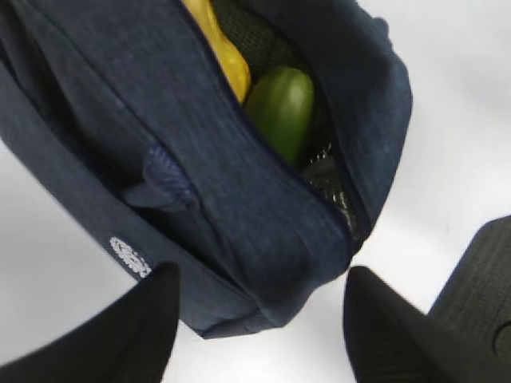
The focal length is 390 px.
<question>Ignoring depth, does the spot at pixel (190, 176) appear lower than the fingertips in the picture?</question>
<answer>No.</answer>
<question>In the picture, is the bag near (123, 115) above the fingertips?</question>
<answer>Yes.</answer>
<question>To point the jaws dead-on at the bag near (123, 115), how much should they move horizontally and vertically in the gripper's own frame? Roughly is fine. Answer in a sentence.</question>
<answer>It's 4 centimeters to the left and 5 centimeters up in the gripper's frame.</answer>
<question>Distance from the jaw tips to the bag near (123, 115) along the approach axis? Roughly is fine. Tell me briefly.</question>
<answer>That'd be 2 centimeters.</answer>
